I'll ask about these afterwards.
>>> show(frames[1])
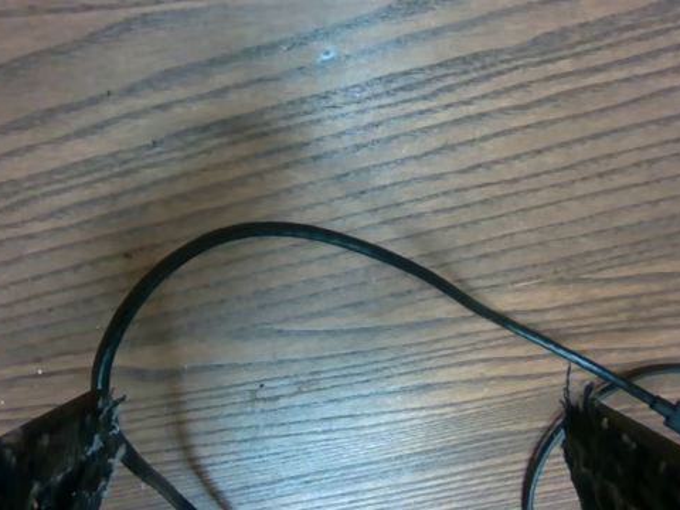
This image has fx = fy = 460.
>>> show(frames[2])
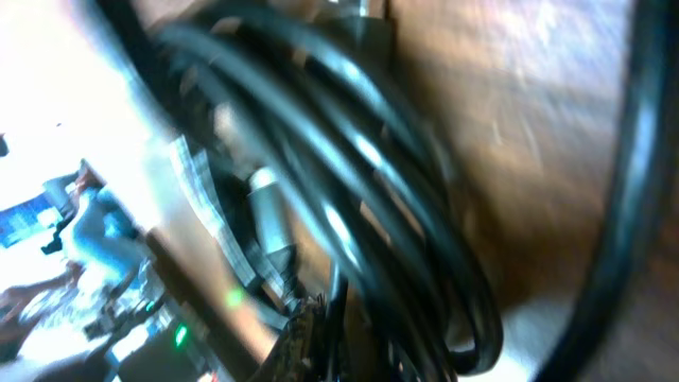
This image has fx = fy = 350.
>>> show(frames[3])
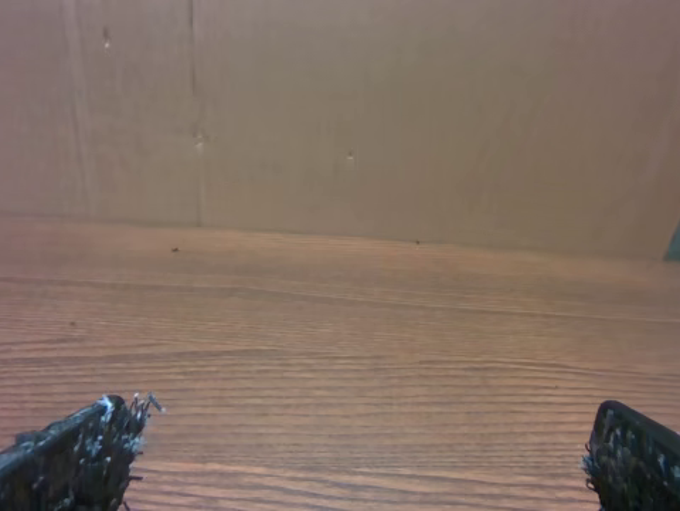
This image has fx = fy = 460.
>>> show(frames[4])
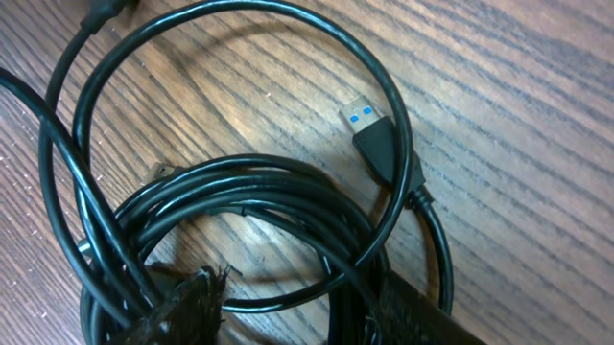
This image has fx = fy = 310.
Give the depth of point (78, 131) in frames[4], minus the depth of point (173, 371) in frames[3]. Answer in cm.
-27.3
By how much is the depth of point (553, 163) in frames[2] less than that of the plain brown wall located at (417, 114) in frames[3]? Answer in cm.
49.2
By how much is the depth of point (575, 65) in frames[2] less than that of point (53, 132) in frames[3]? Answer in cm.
52.5
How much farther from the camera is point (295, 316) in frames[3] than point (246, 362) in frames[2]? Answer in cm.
15.3
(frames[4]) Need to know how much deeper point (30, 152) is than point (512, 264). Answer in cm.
3.7
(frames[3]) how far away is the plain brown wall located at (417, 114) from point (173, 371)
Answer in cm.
40.2
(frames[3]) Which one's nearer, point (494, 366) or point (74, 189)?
point (494, 366)
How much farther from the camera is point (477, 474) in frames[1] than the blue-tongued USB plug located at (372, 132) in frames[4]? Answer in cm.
9.9
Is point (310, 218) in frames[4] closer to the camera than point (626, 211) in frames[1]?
Yes.
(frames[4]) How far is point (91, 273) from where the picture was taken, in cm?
10.6
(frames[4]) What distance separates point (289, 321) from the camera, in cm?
12.7
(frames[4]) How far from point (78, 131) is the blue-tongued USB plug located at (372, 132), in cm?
10.4
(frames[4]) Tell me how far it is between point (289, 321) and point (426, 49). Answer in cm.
12.3
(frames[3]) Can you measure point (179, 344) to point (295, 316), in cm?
10.8
